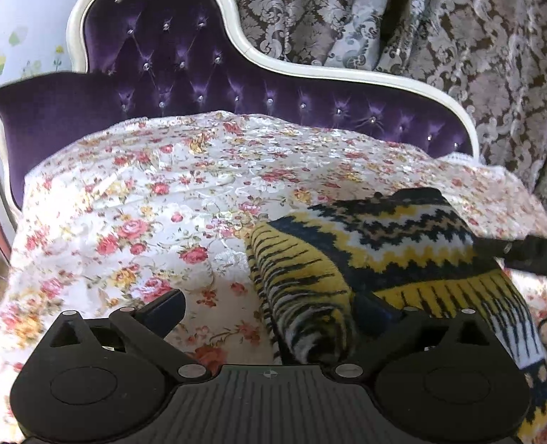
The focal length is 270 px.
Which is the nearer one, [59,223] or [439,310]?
[439,310]

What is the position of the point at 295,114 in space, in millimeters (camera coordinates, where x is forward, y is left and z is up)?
(697, -61, 300)

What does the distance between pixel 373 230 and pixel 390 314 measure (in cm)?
11.2

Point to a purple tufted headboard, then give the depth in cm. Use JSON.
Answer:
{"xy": [187, 83], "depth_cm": 64.1}

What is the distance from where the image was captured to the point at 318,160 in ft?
1.438

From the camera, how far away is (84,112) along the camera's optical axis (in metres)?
0.462

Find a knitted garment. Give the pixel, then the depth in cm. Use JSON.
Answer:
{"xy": [376, 258], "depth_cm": 17.1}

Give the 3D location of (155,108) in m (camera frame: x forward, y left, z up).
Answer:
(0.644, 0.329, 0.321)

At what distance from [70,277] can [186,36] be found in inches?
27.45

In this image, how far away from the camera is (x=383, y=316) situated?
10.2cm

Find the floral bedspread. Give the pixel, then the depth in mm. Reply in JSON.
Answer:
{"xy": [137, 215], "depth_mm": 249}

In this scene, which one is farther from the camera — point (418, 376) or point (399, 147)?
point (399, 147)

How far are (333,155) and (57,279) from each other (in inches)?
18.15

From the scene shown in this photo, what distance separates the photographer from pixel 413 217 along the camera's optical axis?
0.726ft

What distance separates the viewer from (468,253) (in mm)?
178

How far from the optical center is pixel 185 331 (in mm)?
153

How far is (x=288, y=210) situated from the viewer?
0.968 ft

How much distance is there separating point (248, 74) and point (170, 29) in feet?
0.880

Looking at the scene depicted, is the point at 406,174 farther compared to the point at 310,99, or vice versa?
the point at 310,99

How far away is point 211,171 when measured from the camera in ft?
1.140
